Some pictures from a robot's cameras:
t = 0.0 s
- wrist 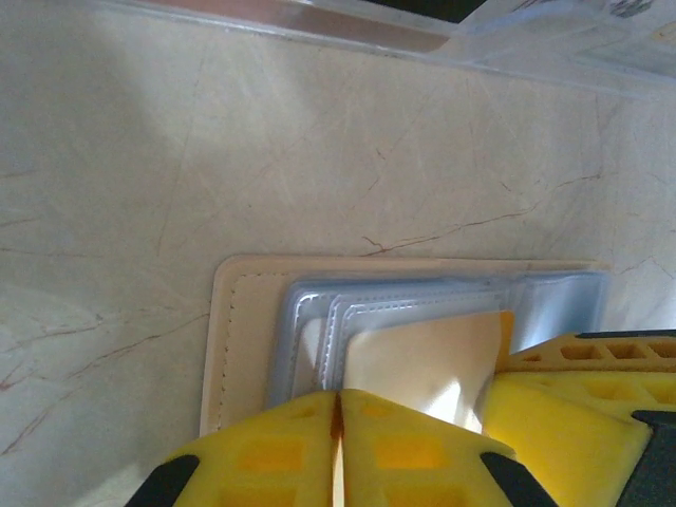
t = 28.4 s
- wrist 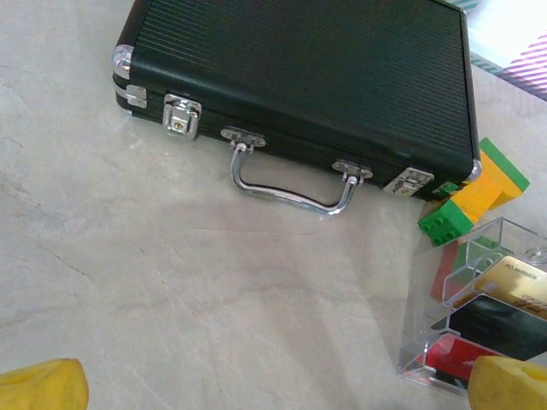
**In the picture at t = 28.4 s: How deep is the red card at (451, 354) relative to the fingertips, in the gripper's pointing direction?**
141 millimetres

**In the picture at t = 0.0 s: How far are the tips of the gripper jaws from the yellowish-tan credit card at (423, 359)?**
32 millimetres

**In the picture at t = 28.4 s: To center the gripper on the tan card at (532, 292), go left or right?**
Right

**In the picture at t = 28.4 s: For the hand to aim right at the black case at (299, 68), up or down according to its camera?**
Up

